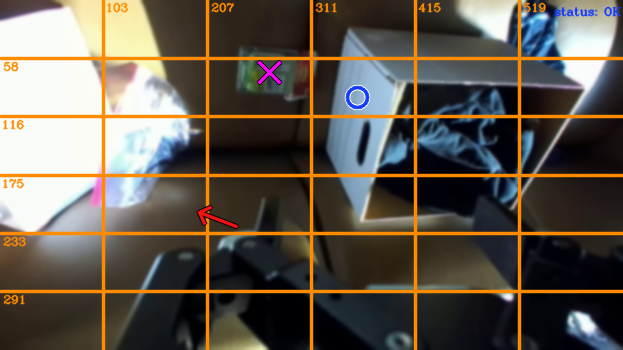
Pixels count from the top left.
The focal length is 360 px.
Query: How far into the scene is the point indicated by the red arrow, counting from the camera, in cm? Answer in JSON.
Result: {"answer_cm": 68.9}
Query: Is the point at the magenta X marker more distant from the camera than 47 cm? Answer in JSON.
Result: {"answer": true}
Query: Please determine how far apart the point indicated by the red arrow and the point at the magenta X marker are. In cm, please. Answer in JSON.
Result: {"answer_cm": 31.6}
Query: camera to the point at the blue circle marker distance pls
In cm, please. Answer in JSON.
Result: {"answer_cm": 71.2}
